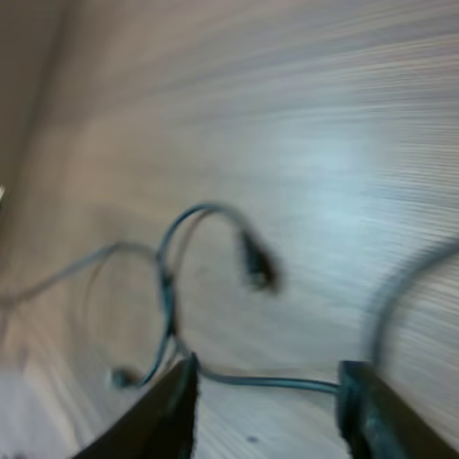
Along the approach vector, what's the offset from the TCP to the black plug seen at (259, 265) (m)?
0.196 metres
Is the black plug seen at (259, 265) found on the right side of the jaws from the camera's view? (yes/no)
No
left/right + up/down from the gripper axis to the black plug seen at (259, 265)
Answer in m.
Left by 0.012 metres, down by 0.082 metres
